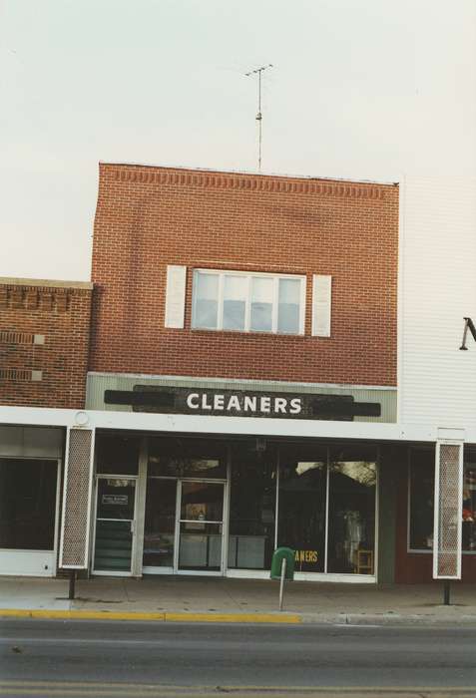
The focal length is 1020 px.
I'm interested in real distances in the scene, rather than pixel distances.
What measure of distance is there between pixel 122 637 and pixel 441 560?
738cm

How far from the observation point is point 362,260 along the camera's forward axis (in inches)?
841

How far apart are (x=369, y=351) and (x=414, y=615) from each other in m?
6.21

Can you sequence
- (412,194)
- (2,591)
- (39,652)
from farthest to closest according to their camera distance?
(412,194)
(2,591)
(39,652)

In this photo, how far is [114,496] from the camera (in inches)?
841

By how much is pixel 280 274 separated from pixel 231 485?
4606mm

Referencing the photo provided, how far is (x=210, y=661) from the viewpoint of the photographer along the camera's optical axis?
11.1 metres

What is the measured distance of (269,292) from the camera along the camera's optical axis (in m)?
21.1

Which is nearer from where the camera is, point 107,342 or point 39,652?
point 39,652

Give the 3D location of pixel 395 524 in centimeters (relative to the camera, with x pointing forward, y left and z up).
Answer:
(2159, -334, -373)

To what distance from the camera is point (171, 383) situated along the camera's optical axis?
20516 mm

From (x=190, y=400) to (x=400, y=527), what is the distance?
5342mm

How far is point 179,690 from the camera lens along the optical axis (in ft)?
30.5

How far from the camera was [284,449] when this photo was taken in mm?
21766

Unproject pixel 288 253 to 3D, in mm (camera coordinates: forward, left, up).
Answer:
(21141, -1056, 1978)

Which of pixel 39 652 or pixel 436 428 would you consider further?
pixel 436 428

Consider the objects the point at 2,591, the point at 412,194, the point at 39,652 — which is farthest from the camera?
the point at 412,194

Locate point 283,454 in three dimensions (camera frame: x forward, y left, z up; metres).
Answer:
(21.78, -0.98, -2.25)

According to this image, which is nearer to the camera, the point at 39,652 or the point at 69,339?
the point at 39,652

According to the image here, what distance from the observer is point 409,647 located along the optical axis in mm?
12883

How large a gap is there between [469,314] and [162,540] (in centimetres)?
799

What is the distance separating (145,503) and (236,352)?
12.2ft

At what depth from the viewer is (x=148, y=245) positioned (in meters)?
20.9
